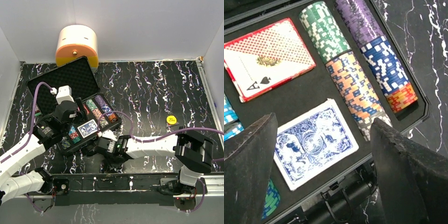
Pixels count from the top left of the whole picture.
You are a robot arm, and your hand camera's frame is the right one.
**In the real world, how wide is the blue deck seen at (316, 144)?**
About 8.9 cm, judging by the image.

